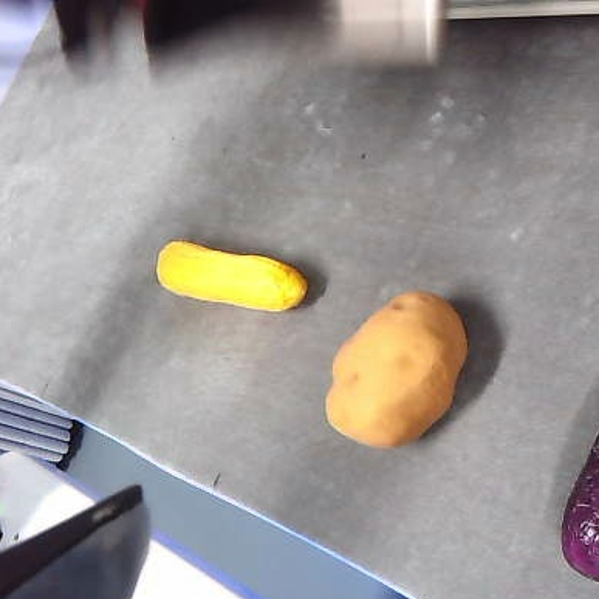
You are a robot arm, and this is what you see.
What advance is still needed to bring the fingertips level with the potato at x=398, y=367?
Around 0.221 m.
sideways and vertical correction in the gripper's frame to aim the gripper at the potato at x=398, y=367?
0.002 m to the right; 0.057 m down.
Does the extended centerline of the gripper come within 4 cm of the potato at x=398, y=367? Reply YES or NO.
NO.
